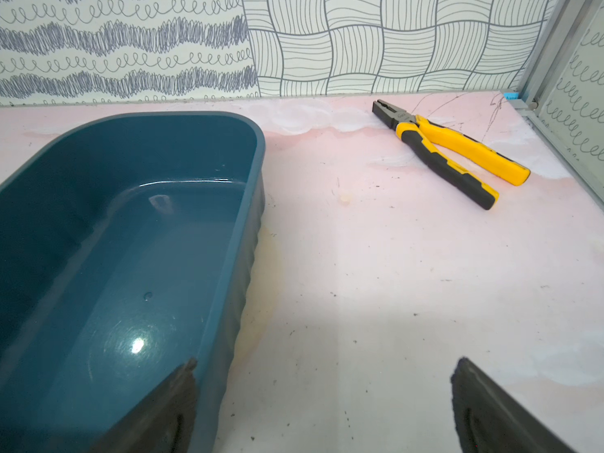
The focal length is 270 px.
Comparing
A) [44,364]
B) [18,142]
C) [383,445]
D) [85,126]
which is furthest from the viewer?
[18,142]

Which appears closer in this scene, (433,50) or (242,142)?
(242,142)

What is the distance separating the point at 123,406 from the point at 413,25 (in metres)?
0.443

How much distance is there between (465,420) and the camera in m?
0.084

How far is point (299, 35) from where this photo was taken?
350 mm

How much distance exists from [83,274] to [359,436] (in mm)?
217

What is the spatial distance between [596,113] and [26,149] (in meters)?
0.662

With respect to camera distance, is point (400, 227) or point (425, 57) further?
point (425, 57)

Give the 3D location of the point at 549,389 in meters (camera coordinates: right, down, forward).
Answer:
(0.138, 0.084, 0.146)

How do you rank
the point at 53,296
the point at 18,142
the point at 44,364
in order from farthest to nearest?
1. the point at 18,142
2. the point at 53,296
3. the point at 44,364

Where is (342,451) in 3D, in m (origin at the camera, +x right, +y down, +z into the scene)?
(0.021, 0.106, 0.141)

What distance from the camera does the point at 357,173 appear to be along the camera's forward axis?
0.267 metres

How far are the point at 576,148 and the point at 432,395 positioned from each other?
14.46 inches

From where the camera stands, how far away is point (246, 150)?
0.229 meters

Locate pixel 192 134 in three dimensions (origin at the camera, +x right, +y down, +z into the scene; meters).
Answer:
(-0.091, -0.072, 0.235)

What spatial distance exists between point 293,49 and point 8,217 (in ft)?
1.074

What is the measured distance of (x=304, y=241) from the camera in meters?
0.223

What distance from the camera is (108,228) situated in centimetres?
24.4

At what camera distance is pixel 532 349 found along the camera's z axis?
6.23 inches

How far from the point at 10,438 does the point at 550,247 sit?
0.356 meters

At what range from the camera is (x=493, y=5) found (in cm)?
31.2

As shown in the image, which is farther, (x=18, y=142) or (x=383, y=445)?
(x=18, y=142)

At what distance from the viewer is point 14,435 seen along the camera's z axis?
0.159 meters
